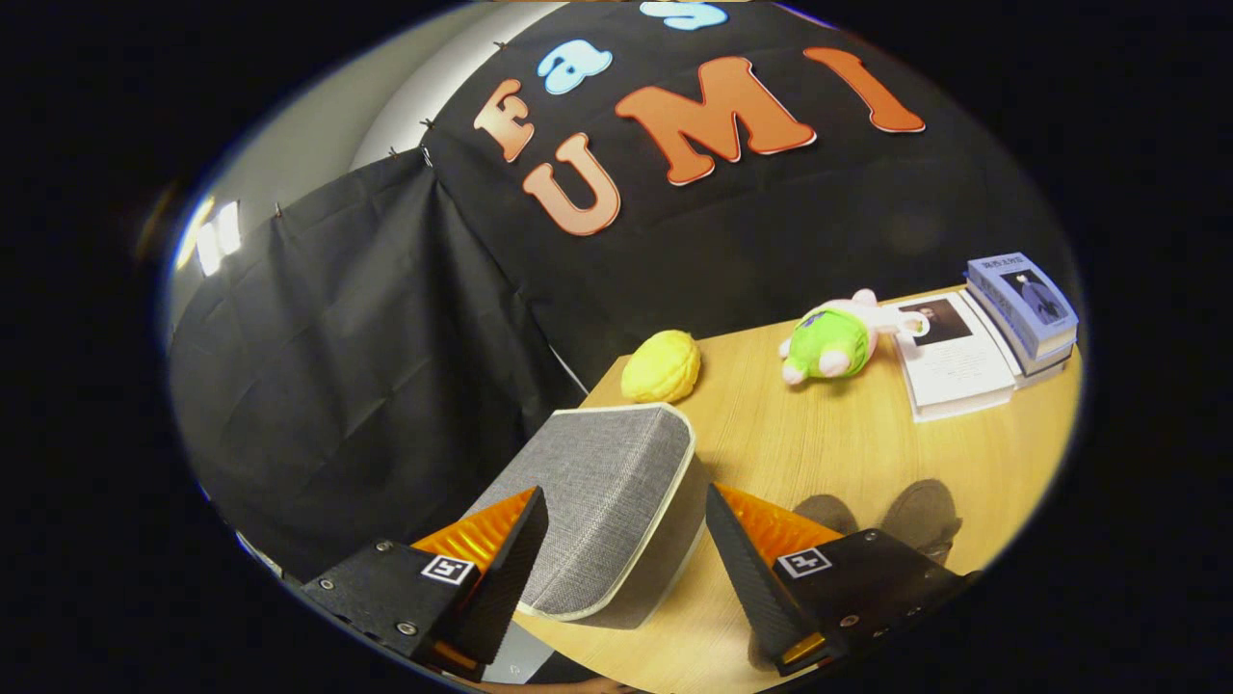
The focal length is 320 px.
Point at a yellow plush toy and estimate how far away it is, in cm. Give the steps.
Pixel: (662, 366)
Opposite edges: (625, 364), (700, 368)
Apparent span = √((700 - 625)² + (368 - 364)²) = 75 px
Real span ≈ 14.3 cm
Distance from the camera = focal length × real span / apparent span = 320 × 14.3 / 75 = 61.0 cm
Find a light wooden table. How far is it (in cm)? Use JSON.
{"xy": [848, 453], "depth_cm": 29.2}
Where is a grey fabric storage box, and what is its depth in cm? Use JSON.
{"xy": [602, 501], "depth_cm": 22.0}
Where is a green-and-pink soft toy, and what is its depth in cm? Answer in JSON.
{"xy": [836, 339], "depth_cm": 32.4}
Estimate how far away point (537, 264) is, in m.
0.96
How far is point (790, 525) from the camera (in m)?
0.09
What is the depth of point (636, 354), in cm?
61.6
